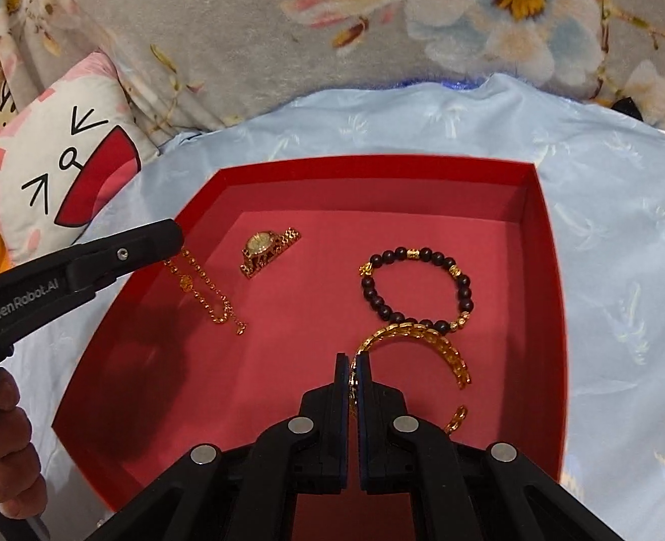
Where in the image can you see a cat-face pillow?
[59, 170]

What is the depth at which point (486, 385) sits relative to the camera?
0.127 metres

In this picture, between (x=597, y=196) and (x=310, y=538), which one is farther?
(x=597, y=196)

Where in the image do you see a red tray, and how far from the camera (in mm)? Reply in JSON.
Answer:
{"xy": [551, 269], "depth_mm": 109}

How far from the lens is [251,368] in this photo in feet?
0.553

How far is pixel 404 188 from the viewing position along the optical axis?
0.203 m

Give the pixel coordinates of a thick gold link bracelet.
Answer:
[421, 346]

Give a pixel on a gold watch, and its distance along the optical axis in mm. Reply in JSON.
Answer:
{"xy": [266, 249], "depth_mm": 210}

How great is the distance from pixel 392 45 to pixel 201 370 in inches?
14.74

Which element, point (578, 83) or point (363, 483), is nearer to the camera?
point (363, 483)

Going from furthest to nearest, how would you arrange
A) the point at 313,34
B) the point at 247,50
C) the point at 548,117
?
the point at 247,50, the point at 313,34, the point at 548,117

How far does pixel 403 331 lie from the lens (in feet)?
0.514

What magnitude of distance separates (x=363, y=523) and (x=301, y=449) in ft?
0.237

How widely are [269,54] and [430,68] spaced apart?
206mm

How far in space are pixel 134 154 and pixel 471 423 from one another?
572 millimetres

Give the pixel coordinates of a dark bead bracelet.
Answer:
(416, 288)

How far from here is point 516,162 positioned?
0.507 ft

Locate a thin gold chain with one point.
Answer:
(208,292)

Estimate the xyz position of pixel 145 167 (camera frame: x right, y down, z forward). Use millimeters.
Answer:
(-302, -167, 417)

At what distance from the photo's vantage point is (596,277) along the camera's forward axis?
14.0 centimetres

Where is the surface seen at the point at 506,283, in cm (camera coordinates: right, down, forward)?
(9.9, 0.7, 15.9)

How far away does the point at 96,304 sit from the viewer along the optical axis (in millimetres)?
260

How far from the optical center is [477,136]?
0.750 feet
